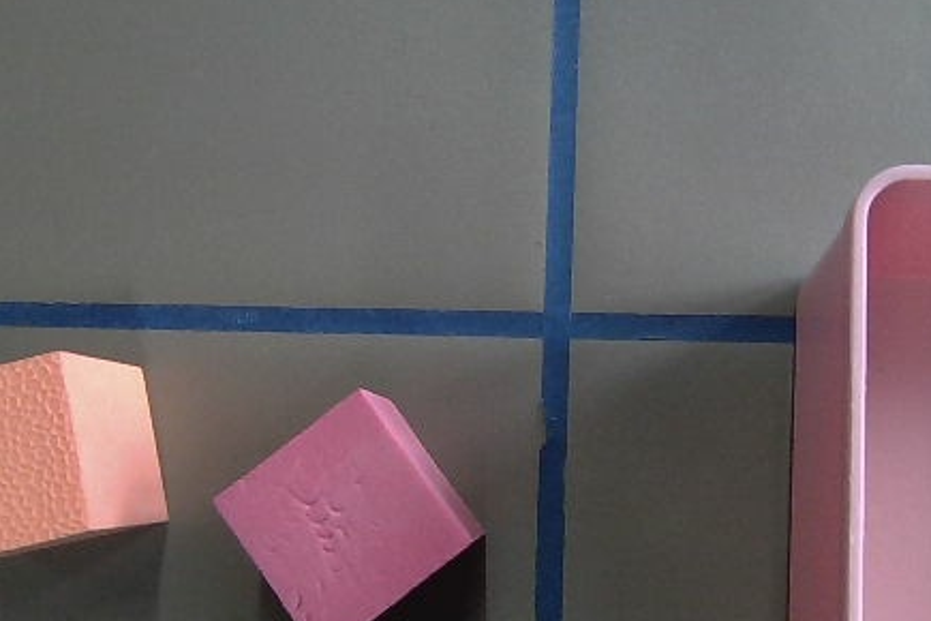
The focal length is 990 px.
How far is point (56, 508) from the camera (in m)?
0.317
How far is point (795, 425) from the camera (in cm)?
35.2
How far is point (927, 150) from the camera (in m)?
0.365
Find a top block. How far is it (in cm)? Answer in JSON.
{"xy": [28, 455], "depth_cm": 32.0}
